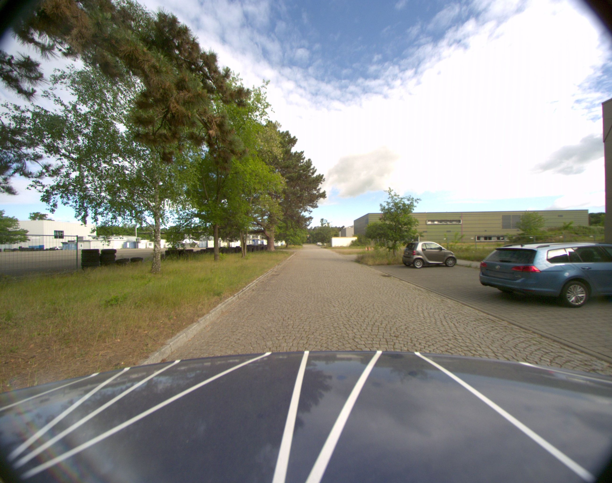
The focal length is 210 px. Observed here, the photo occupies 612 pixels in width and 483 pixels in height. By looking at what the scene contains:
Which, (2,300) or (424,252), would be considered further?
(424,252)

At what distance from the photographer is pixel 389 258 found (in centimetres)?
1648

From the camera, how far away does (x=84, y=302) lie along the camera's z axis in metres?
4.76

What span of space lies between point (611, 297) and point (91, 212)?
15.8 metres

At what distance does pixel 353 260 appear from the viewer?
20.0m

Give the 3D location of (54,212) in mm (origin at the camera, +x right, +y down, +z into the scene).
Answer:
(-8620, -1064, 7340)

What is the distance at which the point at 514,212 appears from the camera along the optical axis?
219 feet

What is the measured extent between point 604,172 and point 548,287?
1685 centimetres

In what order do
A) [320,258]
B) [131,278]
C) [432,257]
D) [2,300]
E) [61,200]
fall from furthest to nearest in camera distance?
[320,258] > [432,257] > [131,278] > [61,200] > [2,300]

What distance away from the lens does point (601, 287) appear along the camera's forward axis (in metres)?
4.88

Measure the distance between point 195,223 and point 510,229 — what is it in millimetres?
87919

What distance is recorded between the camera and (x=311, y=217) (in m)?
33.9

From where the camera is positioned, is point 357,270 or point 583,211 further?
point 583,211

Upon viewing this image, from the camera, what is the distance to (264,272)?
11.2 m

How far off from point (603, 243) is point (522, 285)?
16.3m

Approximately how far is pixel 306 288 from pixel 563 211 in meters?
99.2

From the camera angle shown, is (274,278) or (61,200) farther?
(274,278)

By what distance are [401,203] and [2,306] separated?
18101mm

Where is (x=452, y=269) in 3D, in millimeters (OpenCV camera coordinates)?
(8329, 1446, 12318)

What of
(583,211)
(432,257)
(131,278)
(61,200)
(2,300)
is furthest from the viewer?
(583,211)

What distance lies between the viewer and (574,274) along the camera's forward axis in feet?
16.2

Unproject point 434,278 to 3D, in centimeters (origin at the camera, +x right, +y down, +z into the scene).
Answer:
(576, 159, 975)

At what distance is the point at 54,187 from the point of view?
7.51 metres
